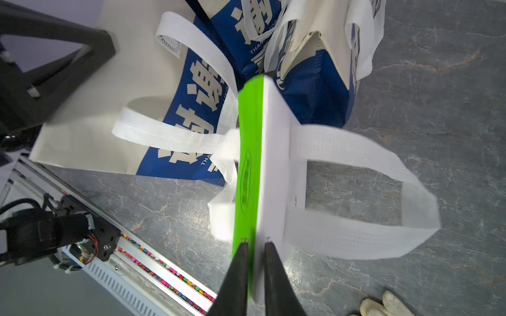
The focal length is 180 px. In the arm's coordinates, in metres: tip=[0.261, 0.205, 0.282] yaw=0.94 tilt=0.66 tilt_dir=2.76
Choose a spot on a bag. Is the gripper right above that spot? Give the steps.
Bag: pixel (327, 35)
Spot straight below the gripper: (255, 254)
Offset right in the image ≈ 0.049 m
Offset up in the image ≈ 0.135 m
Image right, in the arm's axes = (cos(yaw), sin(yaw)) = (cos(0.94), sin(0.94)) = (0.590, 0.808)
Image up, in the arm's axes = (-sin(yaw), cos(yaw)) = (-0.808, 0.590)
Move = offset right · image right + offset up · image up = 0.049 · (0.590, 0.808) + 0.135 · (-0.808, 0.590) = (-0.080, 0.119) m
New position = tip + move = (0.261, 0.205) + (-0.080, 0.119) = (0.181, 0.324) m
Distance to move = √((-0.080)² + 0.119²) = 0.143 m
Lined up (within 0.02 m)? 0.143 ≥ 0.02, so no
